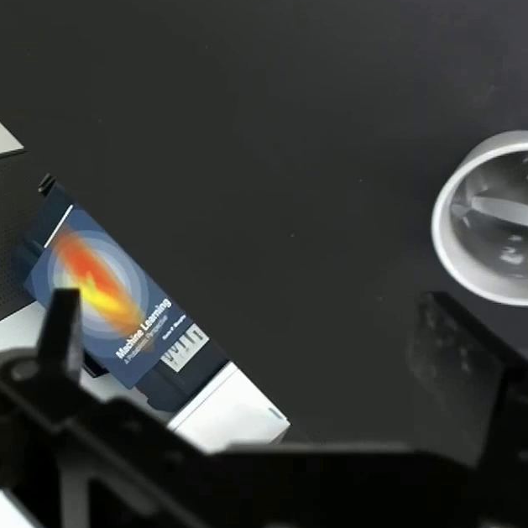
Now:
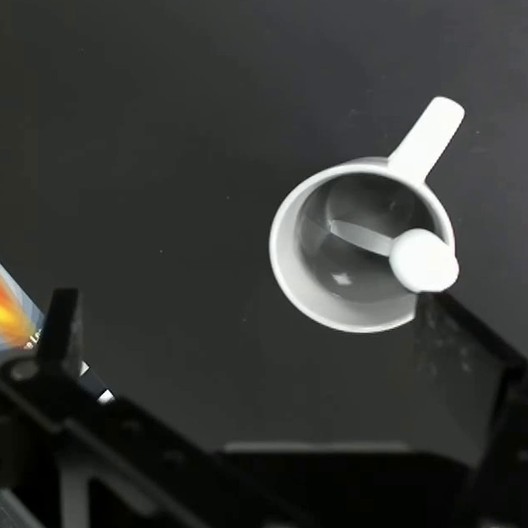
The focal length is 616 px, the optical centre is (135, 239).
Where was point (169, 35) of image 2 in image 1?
[294, 27]
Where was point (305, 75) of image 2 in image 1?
[440, 55]
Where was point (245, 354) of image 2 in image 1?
[383, 333]
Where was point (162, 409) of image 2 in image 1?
[297, 388]
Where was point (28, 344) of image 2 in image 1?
[139, 331]
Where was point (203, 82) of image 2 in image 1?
[331, 70]
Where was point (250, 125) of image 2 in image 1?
[382, 108]
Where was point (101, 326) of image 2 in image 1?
[233, 311]
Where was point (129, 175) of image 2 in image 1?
[257, 165]
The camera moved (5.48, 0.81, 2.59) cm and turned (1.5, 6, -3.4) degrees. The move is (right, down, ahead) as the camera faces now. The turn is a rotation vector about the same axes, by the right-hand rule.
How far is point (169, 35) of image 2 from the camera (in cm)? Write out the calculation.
Same point in image 1: (294, 27)
Lens distortion: small
With the camera's turn undone = (294, 27) rotated by (-1.5, -6, 3.4) degrees = (237, 57)
Parallax in x = 237 - 169 = 68 px
Pixels from centre = 237 - 135 = 102 px
Depth = (focal length * move right - pixels from centre * move ahead) / parallax = (616 * 5.48 - 102 * 2.59) / 68 = (3375.68 - 264.18) / 68 = 3111.5 / 68 = 45.8 cm
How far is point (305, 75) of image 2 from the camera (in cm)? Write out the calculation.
Same point in image 1: (440, 55)
Lens distortion: small
With the camera's turn undone = (440, 55) rotated by (-1.5, -6, 3.4) degrees = (371, 96)
Parallax in x = 371 - 305 = 66 px
Pixels from centre = 371 - 135 = 236 px
Depth = (focal length * move right - pixels from centre * move ahead) / parallax = (616 * 5.48 - 236 * 2.59) / 66 = (3375.68 - 611.24) / 66 = 2764.44 / 66 = 41.9 cm
